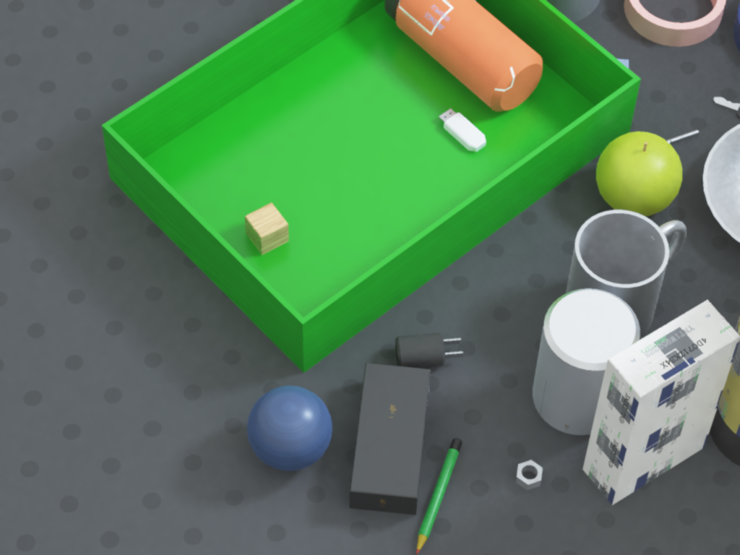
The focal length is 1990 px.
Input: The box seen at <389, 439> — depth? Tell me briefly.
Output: About 1.56 m.
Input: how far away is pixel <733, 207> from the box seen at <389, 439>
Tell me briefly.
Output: Somewhere around 0.39 m.
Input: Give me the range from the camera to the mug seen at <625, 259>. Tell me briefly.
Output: The depth is 1.66 m.
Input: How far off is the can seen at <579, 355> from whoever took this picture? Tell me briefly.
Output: Approximately 1.51 m.
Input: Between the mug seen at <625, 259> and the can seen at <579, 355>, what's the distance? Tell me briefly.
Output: About 0.17 m, straight-line.
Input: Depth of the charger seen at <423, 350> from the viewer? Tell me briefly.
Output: The camera is 1.61 m from the charger seen at <423, 350>.
